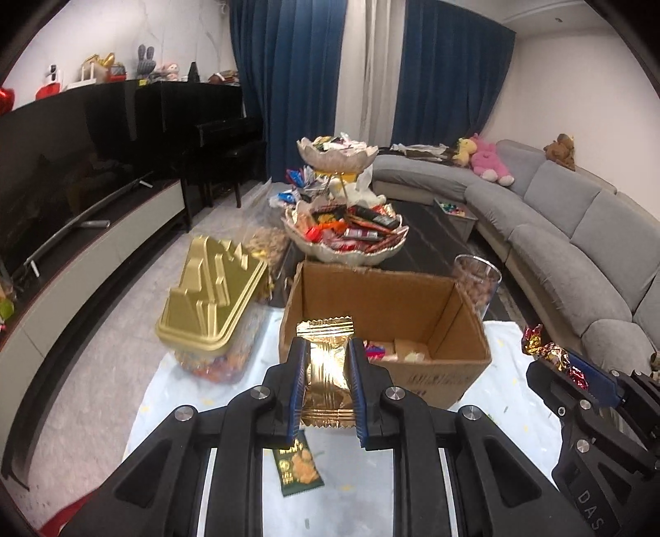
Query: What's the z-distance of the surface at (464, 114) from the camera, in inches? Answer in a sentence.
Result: In this image, the depth of the surface at (464, 114) is roughly 75.4 in.
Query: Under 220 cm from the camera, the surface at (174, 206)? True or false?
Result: True.
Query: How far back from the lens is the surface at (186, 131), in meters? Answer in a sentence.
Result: The depth of the surface at (186, 131) is 1.204 m.
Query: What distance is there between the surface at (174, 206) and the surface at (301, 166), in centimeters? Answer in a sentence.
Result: The 3D distance between the surface at (174, 206) and the surface at (301, 166) comes to 141.2 cm.
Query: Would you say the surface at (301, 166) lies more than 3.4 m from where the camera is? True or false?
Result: False.
